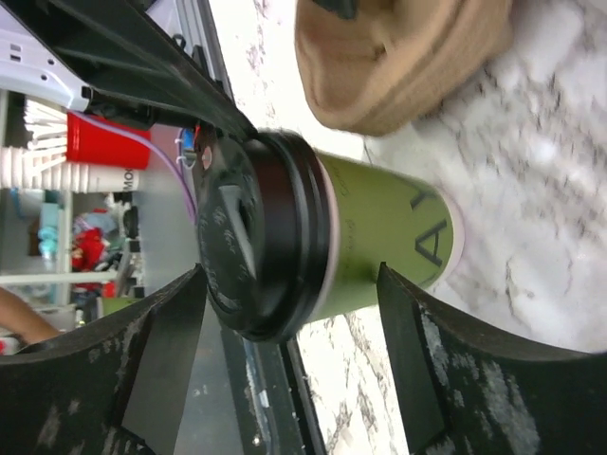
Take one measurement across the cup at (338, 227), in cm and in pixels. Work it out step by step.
Real size ≈ 13.2 cm
Opposite edges: (199, 246), (458, 212)
Size in pixels = √((458 - 199)² + (246 - 212)²) = 261 px
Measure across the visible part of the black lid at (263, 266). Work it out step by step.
Real size ≈ 7.8 cm
Opposite edges: (263, 133), (263, 339)
Size in pixels = 339 - 133 = 206 px
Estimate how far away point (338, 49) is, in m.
0.20
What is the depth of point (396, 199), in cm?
15.9
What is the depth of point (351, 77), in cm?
19.9
